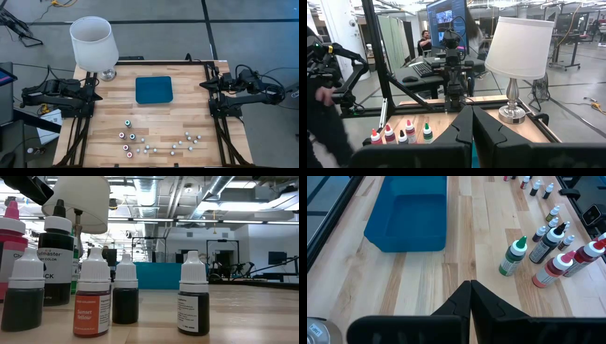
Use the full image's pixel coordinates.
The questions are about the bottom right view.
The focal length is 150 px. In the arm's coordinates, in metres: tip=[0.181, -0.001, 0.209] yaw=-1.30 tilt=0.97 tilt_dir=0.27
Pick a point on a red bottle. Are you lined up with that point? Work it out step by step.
Red bottle: pixel (586, 256)
Spot straight below the gripper: (463, 337)
Gap right in the picture ≈ 0.236 m
Gap up in the picture ≈ 0.126 m
Picture right, in the arm's axes = (cos(yaw), sin(yaw)) = (cos(-1.30), sin(-1.30)) = (0.267, -0.964)
Picture up, in the arm's axes = (-sin(yaw), cos(yaw)) = (0.964, 0.267)
Move = gap right * picture right + gap up * picture up = 0.236 * (0.267, -0.964) + 0.126 * (0.964, 0.267) = (0.184, -0.194) m
Goal = tip + move = (0.181, -0.001) + (0.184, -0.194) = (0.365, -0.195) m
Distance to move = sqrt(0.184^2 + (-0.194)^2) = 0.267 m
Lined up (within 0.02 m)? 0.267 >= 0.02, so no
